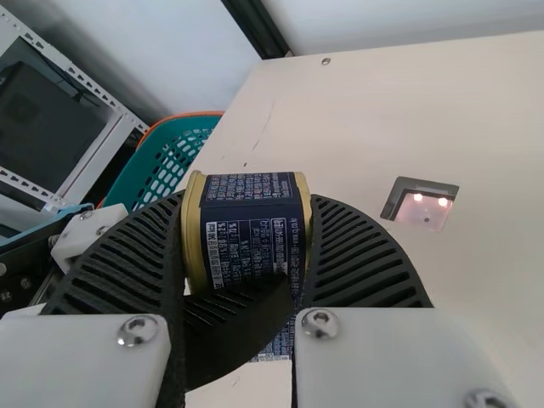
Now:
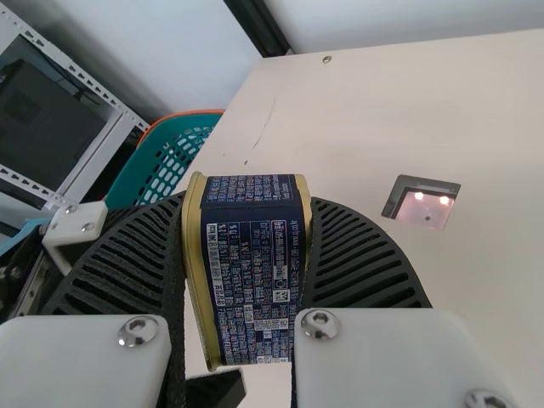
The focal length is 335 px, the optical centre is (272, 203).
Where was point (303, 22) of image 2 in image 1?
[302, 24]
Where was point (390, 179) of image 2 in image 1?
[388, 181]
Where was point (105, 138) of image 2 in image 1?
[105, 140]
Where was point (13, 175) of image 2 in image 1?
[12, 177]
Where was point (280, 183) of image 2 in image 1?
[279, 181]
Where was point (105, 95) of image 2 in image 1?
[105, 97]
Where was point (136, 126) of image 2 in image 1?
[135, 127]
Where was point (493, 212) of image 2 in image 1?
[491, 213]
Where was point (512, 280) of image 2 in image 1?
[511, 281]
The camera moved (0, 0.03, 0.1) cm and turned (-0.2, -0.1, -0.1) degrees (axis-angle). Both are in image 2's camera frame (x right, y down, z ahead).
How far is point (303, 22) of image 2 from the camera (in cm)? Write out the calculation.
Match in image 1: (302, 24)
Lens distortion: small
Corrected for the turn = (302, 24) rotated by (0.2, 0.1, 0.1) degrees = (303, 23)
Parallax in y = 23 - 22 = 1 px, too small to triangulate
Depth by eye ~ 56.5 cm
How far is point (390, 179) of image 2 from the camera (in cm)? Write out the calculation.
Match in image 1: (388, 181)
Lens distortion: small
Corrected for the turn = (388, 181) rotated by (0.2, 0.1, 0.1) degrees = (389, 180)
Parallax in x = 389 - 390 = -1 px, too small to triangulate
Depth by eye ~ 36.2 cm
